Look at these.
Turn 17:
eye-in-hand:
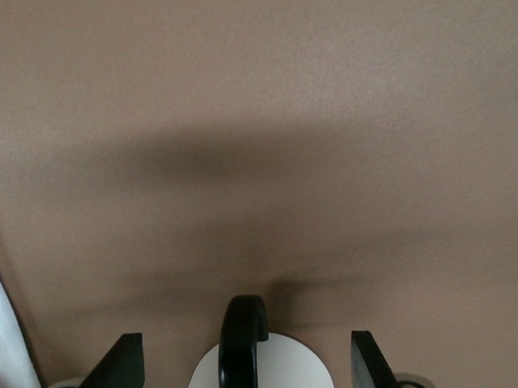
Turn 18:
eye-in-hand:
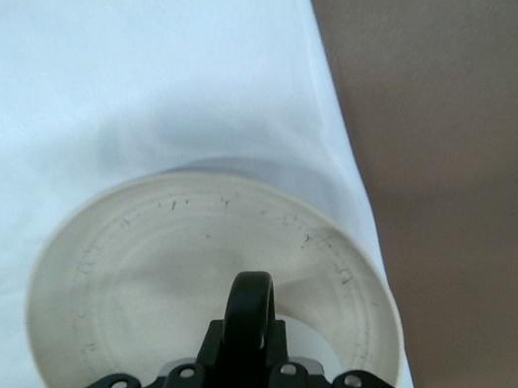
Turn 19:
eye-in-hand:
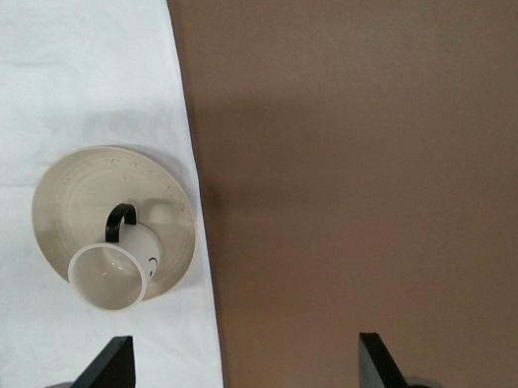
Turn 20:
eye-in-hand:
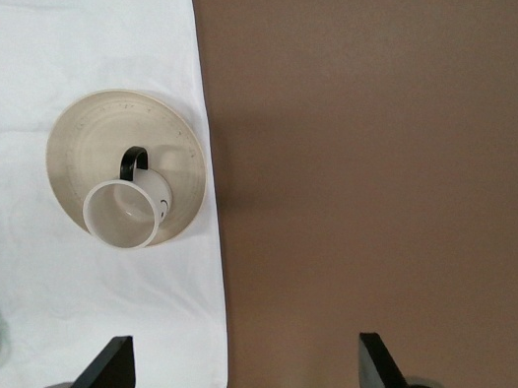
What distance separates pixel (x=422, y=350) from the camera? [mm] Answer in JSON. {"estimate_mm": 626}
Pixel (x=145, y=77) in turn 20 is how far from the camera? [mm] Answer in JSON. {"estimate_mm": 518}
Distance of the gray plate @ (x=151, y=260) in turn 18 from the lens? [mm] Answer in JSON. {"estimate_mm": 238}
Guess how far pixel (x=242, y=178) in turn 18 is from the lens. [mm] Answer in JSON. {"estimate_mm": 211}
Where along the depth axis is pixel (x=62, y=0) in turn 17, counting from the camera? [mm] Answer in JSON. {"estimate_mm": 202}
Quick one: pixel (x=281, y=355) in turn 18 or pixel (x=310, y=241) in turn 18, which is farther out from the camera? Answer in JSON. {"estimate": "pixel (x=310, y=241) in turn 18"}
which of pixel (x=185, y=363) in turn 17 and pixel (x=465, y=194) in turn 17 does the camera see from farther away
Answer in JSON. {"estimate": "pixel (x=185, y=363) in turn 17"}
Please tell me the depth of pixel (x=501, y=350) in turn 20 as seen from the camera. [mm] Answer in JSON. {"estimate_mm": 617}
